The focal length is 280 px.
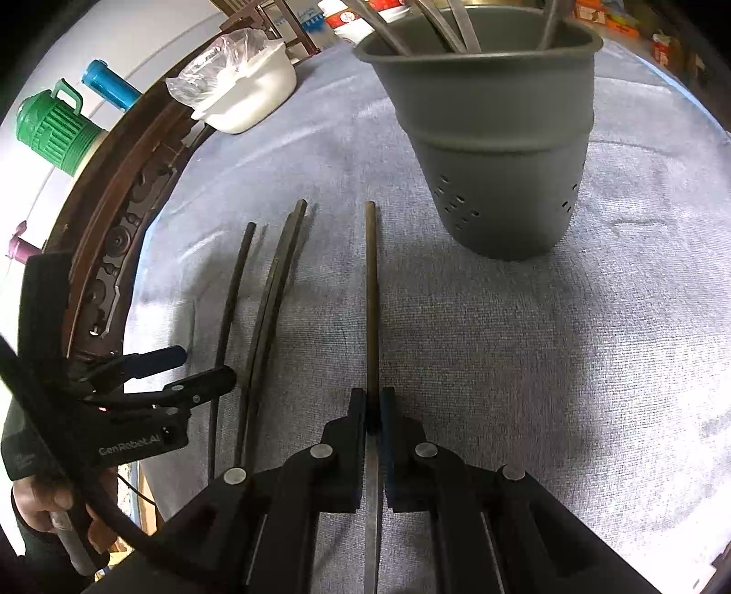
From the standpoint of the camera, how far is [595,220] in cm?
10.5

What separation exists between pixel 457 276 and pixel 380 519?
125mm

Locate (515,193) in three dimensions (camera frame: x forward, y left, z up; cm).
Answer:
(7.9, -5.0, 4.4)

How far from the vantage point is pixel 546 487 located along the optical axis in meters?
0.087

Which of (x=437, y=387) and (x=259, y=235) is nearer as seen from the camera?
(x=437, y=387)

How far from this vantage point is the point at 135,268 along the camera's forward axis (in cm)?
38.9

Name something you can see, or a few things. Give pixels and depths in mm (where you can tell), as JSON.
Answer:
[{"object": "grey utensil holder", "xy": [494, 136], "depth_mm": 61}, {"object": "green jug", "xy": [50, 123]}, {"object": "single chopstick", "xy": [373, 297], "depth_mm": 142}]

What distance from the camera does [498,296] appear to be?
0.120 metres

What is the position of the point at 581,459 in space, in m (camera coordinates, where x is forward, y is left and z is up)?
(0.083, -0.090, -0.058)

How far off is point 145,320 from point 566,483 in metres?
0.434

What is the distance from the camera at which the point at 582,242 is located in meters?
0.107

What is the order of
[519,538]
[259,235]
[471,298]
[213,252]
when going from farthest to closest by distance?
[213,252] > [259,235] > [471,298] > [519,538]

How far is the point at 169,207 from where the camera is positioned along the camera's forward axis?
373 millimetres

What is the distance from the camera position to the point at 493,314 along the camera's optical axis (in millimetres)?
119

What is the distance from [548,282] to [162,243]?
465mm

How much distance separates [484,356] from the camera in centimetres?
11.5

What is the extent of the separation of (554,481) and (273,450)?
0.147m

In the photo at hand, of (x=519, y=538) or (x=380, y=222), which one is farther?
(x=380, y=222)
